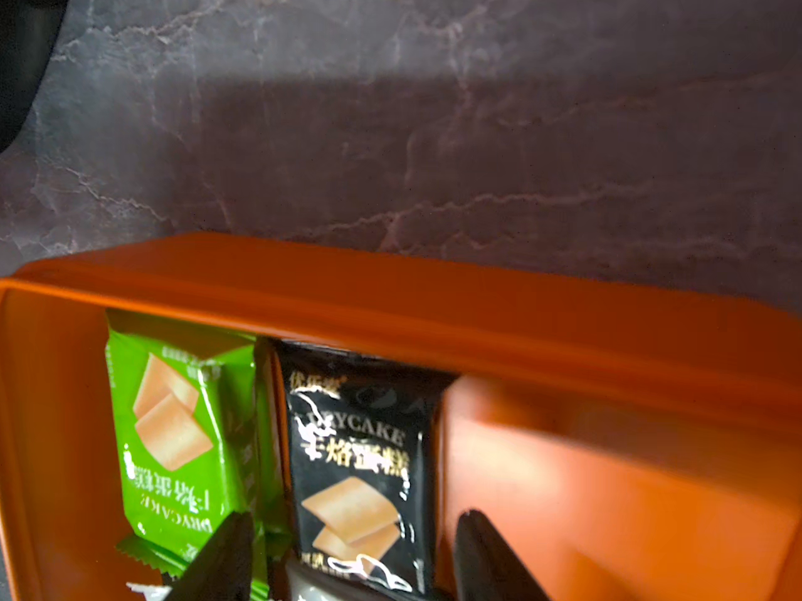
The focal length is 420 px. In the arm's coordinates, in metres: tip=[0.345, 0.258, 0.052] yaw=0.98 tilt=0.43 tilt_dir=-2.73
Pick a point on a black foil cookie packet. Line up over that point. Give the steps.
Black foil cookie packet: at (357, 446)
Where the gripper would land: (378, 484)
Gap right in the picture ≈ -0.006 m
Gap up in the picture ≈ 0.009 m
Picture right, in the arm's axes = (cos(yaw), sin(yaw)) = (cos(0.98), sin(0.98)) = (0.557, 0.830)
Picture up, in the arm's axes = (-sin(yaw), cos(yaw)) = (-0.830, 0.557)
Move = gap right · picture right + gap up · picture up = -0.006 · (0.557, 0.830) + 0.009 · (-0.830, 0.557) = (-0.011, 0.000) m
Goal = tip + move = (0.345, 0.258) + (-0.011, 0.000) = (0.334, 0.258) m
Length of the move = √((-0.011)² + 0.000²) = 0.011 m
Lined up before the move (within 0.02 m)? 0.011 < 0.02, so yes
